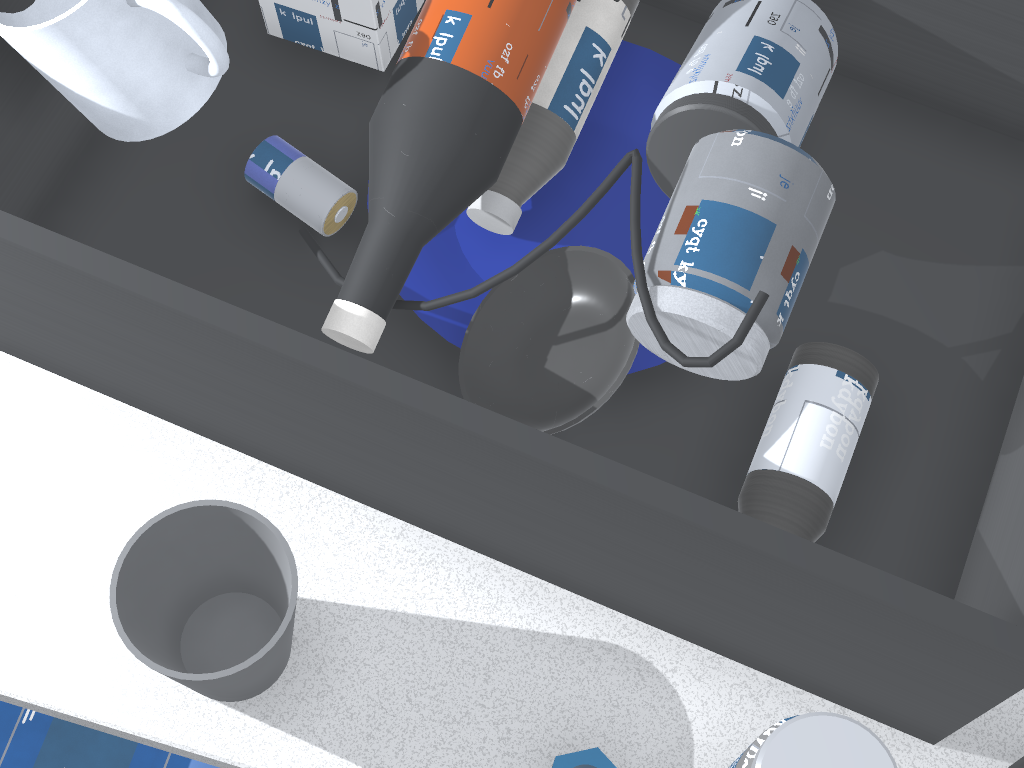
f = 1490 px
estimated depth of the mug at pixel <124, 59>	754 millimeters
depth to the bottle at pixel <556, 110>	866 millimeters
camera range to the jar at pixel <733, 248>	719 millimeters
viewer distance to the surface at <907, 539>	831 millimeters
